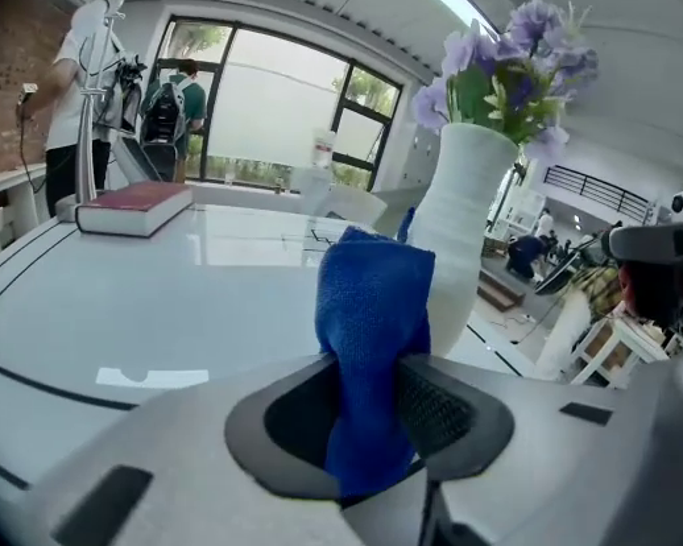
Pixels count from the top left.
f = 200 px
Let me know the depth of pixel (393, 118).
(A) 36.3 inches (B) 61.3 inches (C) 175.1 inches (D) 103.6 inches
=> D
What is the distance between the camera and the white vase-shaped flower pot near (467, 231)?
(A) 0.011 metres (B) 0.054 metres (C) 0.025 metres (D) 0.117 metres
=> D
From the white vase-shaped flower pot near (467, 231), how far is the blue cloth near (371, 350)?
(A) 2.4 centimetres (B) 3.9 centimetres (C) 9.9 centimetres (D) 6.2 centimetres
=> C
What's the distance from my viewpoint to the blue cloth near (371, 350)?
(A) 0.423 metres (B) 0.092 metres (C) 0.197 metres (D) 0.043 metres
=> B
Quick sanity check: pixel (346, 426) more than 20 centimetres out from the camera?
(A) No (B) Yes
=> A
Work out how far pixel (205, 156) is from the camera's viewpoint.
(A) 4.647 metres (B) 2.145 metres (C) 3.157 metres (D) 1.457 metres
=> B
